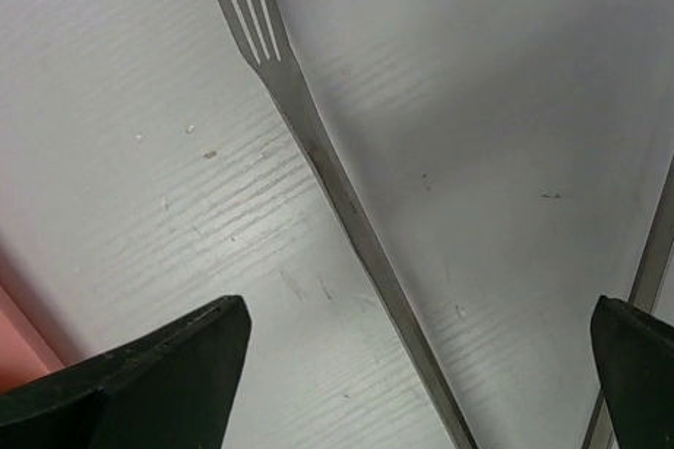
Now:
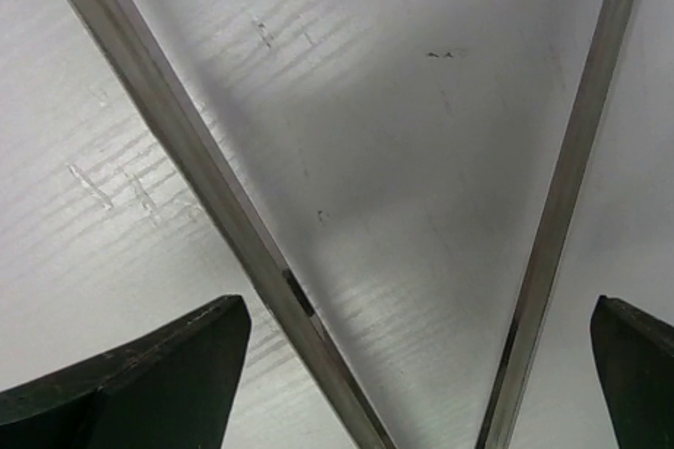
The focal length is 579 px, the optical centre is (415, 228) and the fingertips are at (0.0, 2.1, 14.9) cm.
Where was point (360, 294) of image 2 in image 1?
[483, 369]
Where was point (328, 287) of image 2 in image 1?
[460, 363]
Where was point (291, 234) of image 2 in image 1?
[436, 323]
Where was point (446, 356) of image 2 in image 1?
[547, 422]
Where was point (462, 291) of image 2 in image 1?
[562, 370]
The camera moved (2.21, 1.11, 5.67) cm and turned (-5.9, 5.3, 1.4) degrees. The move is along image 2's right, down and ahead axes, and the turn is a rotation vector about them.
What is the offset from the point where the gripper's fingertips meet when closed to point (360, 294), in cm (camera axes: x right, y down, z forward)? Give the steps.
Same point in image 1: (483, 369)
Lens distortion: small
With the camera's turn undone = (483, 369) rotated by (5.9, -5.3, -1.4) degrees = (431, 305)
Parallax in x = 431 − 360 = 71 px
Pixels from centre = 431 − 415 = 16 px
Depth = (focal length × move right − pixels from centre × move ahead) / parallax = (579 × 2.21 − 16 × 5.67) / 71 = (1279.59 − 90.72) / 71 = 1188.87 / 71 = 16.7 cm
Right of the camera = (x − centre x) × depth / focal length = (360 − 415) × 16.7 / 579 = -1.6 cm
Down from the camera = (y − centre y) × depth / focal length = (294 − 228) × 16.7 / 579 = 1.9 cm
Offset = (right, down, depth) − fingertips = (-1.6, 1.9, 16.7) − (0.0, 2.1, 14.9) = (-1.6, -0.2, 1.8) cm
Between the fingers? maybe
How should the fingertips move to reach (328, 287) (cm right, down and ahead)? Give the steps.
Same point in image 1: (460, 363)
Lens distortion: small
With the camera's turn undone = (460, 363) rotated by (5.9, -5.3, -1.4) degrees = (408, 301)
Parallax in x = 408 − 328 = 80 px
Pixels from centre = 408 − 415 = -7 px
Depth = (focal length × move right − pixels from centre × move ahead) / parallax = (579 × 2.21 − (-7) × 5.67) / 80 = (1279.59 − (-39.69)) / 80 = 1319.28 / 80 = 16.5 cm
Right of the camera = (x − centre x) × depth / focal length = (328 − 415) × 16.5 / 579 = -2.5 cm
Down from the camera = (y − centre y) × depth / focal length = (287 − 228) × 16.5 / 579 = 1.7 cm
Offset = (right, down, depth) − fingertips = (-2.5, 1.7, 16.5) − (0.0, 2.1, 14.9) = (-2.5, -0.4, 1.6) cm
Between the fingers? maybe
